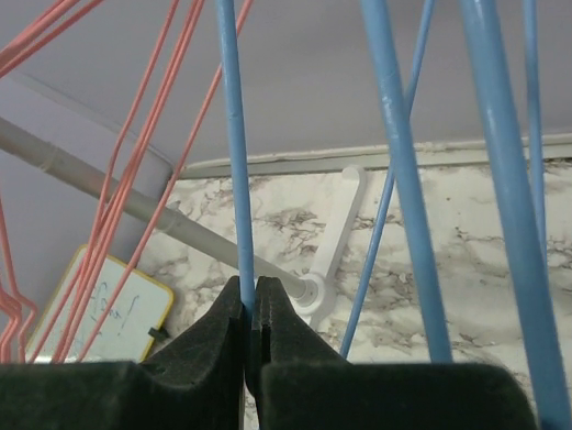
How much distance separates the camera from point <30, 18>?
22.4 inches.

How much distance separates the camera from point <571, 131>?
18.1 inches.

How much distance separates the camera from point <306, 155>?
27.7 inches.

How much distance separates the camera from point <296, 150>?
28.4 inches.

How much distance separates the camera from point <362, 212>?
23.1 inches.

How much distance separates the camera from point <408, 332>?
19.0 inches.

